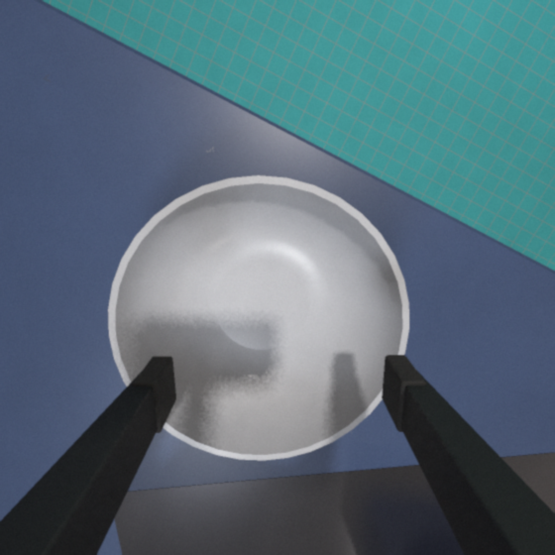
Query: The bowl at pixel column 261, row 315 and the spot at column 335, row 225: distance? Answer in m.
Result: 0.07 meters
Query: Work out which of the bowl at pixel column 261, row 315 and the spot at column 335, row 225 is closer to the camera.
Result: the spot at column 335, row 225
Query: Estimate how far the spot at column 527, row 0 lies from the spot at column 390, row 473 in the physical scene. Answer in m.
Result: 0.96 meters
Query: The spot at column 15, row 13 is how far from the camera? Answer in m.
Result: 0.16 meters
Query: What depth would a depth sensor at the camera report for the spot at column 527, row 0? Answer in m.
Result: 0.72 meters
